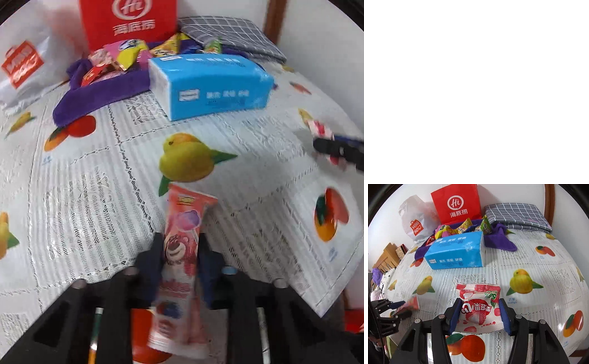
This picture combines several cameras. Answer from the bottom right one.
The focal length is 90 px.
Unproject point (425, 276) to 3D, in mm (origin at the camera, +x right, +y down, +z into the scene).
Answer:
(-162, -3, 216)

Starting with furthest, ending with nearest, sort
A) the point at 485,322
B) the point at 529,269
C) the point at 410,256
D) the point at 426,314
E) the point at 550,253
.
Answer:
the point at 410,256 > the point at 550,253 > the point at 529,269 > the point at 426,314 > the point at 485,322

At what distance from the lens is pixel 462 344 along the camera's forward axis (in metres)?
0.110

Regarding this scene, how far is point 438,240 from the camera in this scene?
0.709ft

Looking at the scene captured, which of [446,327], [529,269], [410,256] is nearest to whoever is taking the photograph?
[446,327]

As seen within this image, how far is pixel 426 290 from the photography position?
0.608 ft

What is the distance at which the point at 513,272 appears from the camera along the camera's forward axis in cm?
18.3

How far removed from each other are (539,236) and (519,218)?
12.0 cm

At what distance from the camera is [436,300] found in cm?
16.6

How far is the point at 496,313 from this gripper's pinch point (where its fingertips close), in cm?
4.0

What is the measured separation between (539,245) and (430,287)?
366mm

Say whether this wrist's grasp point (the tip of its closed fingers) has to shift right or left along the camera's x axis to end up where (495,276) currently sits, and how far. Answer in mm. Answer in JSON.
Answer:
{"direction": "right", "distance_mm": 32}

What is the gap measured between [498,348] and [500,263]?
0.603ft

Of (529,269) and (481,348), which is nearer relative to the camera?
(481,348)

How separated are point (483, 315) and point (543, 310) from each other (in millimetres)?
119

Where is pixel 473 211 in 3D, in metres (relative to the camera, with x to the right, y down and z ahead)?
(-0.036, -0.330, 0.326)

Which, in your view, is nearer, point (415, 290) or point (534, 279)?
point (534, 279)

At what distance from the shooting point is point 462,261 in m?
0.195

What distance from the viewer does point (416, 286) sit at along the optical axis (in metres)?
0.200

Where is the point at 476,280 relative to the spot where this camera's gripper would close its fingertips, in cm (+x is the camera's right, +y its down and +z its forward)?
(-0.8, -3.1, 5.3)

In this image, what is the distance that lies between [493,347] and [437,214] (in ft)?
2.089

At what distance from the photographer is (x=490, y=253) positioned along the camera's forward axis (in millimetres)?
231

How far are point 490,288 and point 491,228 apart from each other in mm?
272

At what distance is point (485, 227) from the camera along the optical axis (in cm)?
25.7

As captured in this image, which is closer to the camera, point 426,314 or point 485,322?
point 485,322

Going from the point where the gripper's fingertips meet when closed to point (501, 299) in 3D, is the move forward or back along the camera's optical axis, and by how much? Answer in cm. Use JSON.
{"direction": "back", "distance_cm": 2.3}

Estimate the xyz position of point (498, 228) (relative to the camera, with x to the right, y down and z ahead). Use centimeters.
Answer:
(6.8, -17.8, 26.4)
